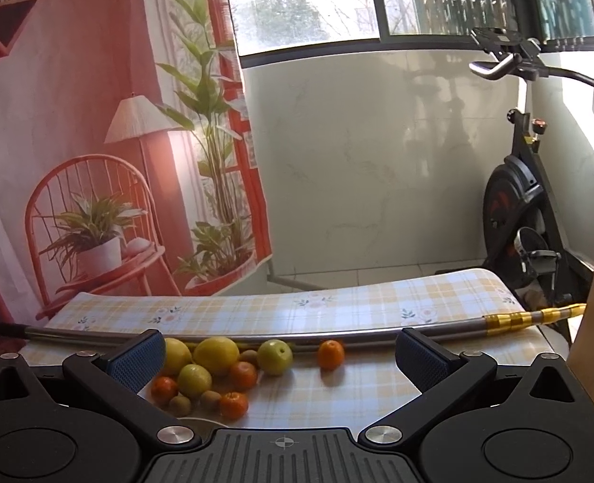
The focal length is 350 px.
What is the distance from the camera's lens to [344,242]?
1.603m

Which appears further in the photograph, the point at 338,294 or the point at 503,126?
the point at 503,126

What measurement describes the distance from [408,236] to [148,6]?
139.8cm

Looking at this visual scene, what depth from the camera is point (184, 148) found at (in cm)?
106.8

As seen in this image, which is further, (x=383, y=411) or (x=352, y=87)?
(x=352, y=87)

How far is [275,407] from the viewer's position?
1.301 ft

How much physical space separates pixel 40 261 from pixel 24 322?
0.166m

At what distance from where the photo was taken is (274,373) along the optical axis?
1.429ft

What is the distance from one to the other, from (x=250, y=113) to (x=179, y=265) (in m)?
0.709

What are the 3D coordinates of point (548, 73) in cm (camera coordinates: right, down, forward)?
(82.6, -54.9, 83.8)

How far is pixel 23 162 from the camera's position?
0.658 m

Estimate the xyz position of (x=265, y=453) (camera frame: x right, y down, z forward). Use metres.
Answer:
(-0.005, 0.036, 0.052)

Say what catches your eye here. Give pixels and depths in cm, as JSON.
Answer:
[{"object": "checked tablecloth", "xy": [367, 386], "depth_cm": 40.5}, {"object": "exercise bike", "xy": [519, 210], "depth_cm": 99.5}, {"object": "long metal rod", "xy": [251, 341], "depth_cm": 48.7}]

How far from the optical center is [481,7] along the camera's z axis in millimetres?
1254

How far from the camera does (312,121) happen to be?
1412mm

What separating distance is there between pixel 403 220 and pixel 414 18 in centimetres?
96.3

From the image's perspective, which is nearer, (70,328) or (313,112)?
(70,328)

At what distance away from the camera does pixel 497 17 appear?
125.3 cm
